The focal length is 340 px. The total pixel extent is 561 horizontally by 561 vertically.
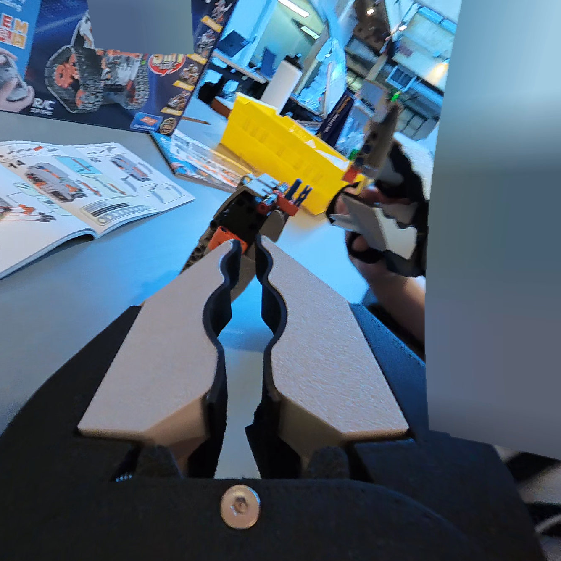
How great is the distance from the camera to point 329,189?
0.658 meters

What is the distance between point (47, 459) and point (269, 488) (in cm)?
4.0

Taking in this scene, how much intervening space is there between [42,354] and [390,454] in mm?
185

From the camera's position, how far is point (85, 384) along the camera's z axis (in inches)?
2.77

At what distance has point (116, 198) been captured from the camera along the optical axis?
0.313 meters

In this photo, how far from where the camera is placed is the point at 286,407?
7.0cm

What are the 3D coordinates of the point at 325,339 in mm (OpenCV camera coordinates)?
(11, 15, 86)

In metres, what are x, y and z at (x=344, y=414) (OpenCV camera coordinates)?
(0.012, 0.026, 0.069)

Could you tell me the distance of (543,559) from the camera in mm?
53

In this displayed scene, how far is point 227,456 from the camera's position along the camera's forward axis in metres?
0.196

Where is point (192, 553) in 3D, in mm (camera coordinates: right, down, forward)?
(-12, 37, 46)

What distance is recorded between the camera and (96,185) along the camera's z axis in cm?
31.0

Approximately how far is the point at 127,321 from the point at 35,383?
11.8cm

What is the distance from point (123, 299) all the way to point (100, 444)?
7.58 inches

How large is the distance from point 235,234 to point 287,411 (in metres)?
0.165

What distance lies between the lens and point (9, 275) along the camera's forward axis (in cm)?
19.4

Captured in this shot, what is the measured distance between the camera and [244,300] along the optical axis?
324mm
